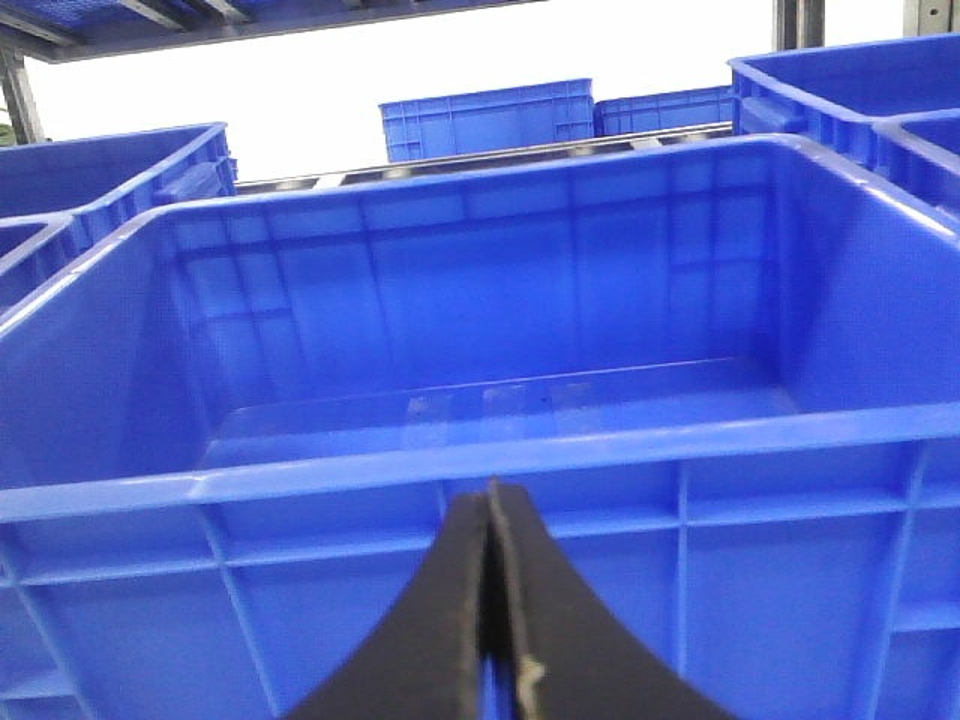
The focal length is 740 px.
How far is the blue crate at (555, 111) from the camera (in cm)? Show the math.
Actual size ≈ 42.7 cm
Opposite edges: (386, 133), (593, 107)
Apparent size = √((593 - 386)² + (133 - 107)²) = 209 px
Distance = focal length · actual size / apparent size = 740 · 42.7 / 209 = 151.2 cm
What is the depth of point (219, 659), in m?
0.248
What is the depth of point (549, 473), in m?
0.211
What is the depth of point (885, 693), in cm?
25.4
